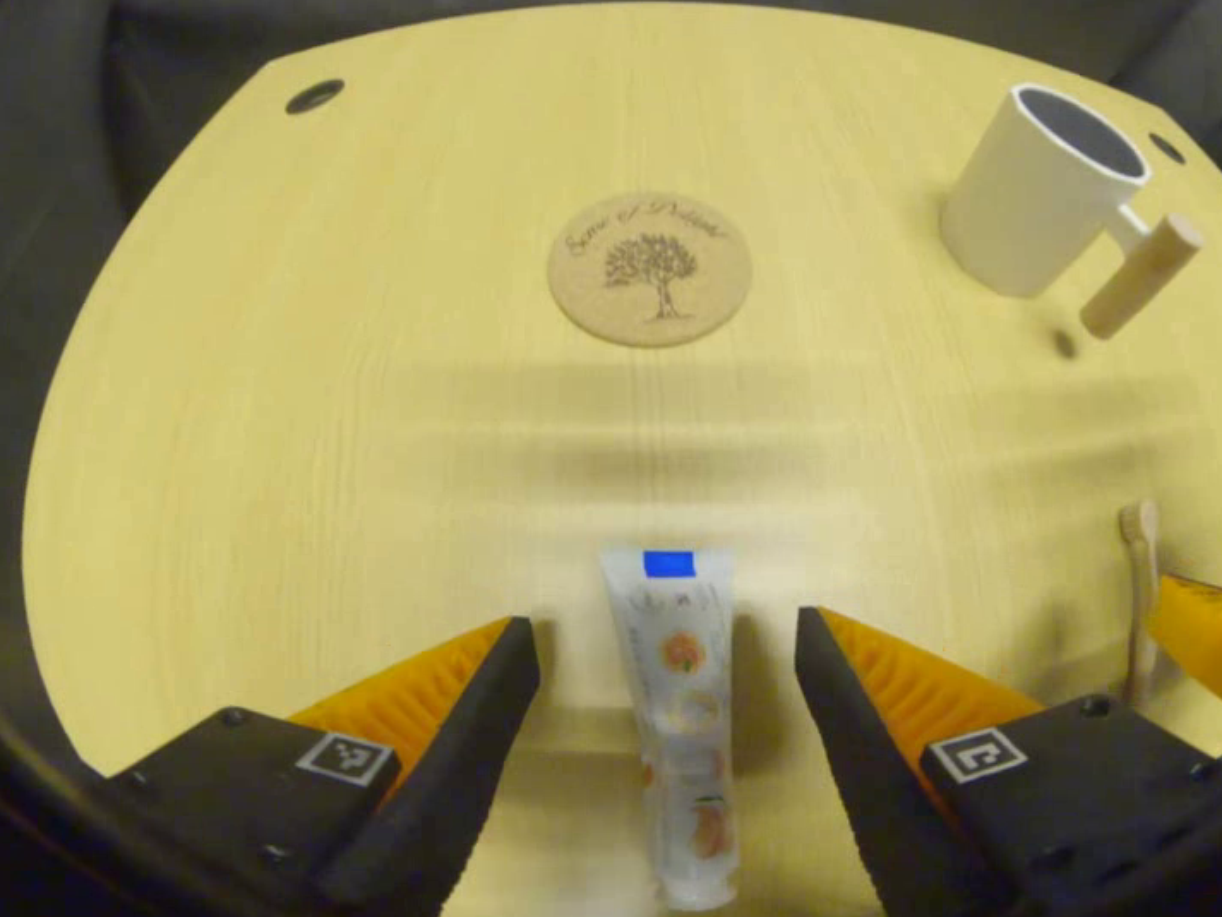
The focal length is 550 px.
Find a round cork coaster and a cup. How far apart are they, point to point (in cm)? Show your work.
Round cork coaster: pixel (648, 257), depth ~ 24.1 cm
Cup: pixel (1053, 177), depth ~ 18.6 cm
Offset across the image ~ 18.5 cm
Depth offset = 24.1 - 18.6 = 5.5 cm
Total distance = sqrt(offset across the image**2 + depth offset**2) = sqrt(18.5**2 + 5.5**2) = 19.3 cm
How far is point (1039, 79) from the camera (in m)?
0.430
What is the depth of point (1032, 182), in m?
0.197
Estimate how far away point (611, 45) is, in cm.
36.8
